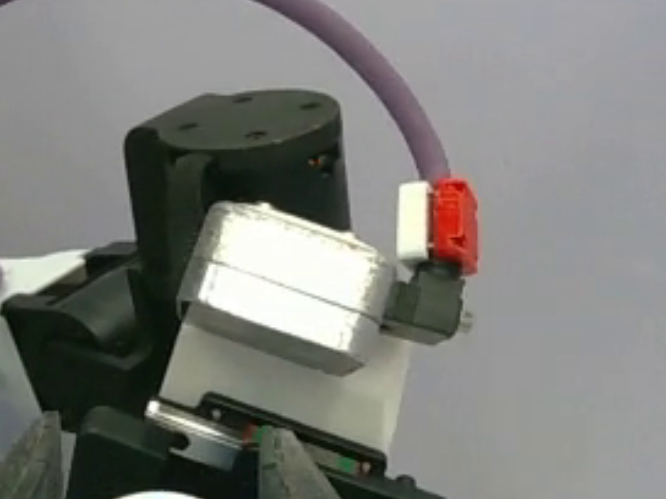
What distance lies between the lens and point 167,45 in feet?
2.140

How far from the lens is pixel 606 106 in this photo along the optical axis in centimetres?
65.1

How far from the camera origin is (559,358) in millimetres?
744

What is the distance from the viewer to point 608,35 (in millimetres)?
631

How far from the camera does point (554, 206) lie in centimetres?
68.7

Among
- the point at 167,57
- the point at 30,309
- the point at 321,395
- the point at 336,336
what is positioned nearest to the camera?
the point at 336,336

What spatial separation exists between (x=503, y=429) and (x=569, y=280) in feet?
0.465

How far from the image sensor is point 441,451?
2.607 feet

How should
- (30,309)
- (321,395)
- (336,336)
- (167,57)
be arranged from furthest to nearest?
(167,57)
(30,309)
(321,395)
(336,336)

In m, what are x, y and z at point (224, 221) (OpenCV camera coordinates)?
(-0.023, -0.006, 0.201)

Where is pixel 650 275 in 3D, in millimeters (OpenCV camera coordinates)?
(221, 19, 707)

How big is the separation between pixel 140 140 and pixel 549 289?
47.3 centimetres

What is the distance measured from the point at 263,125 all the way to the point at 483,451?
0.561m

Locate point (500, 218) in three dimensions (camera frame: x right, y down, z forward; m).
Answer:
(0.115, -0.020, 0.693)

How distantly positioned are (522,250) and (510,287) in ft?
0.102

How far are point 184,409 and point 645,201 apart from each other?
512 millimetres

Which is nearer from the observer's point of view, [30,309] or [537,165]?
[30,309]

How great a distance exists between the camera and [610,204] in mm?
683

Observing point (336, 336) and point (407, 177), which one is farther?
point (407, 177)

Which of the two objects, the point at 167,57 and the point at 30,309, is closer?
the point at 30,309

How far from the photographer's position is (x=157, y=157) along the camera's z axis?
0.295 meters

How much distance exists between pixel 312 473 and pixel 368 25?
21.57 inches

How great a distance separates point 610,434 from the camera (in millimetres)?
774
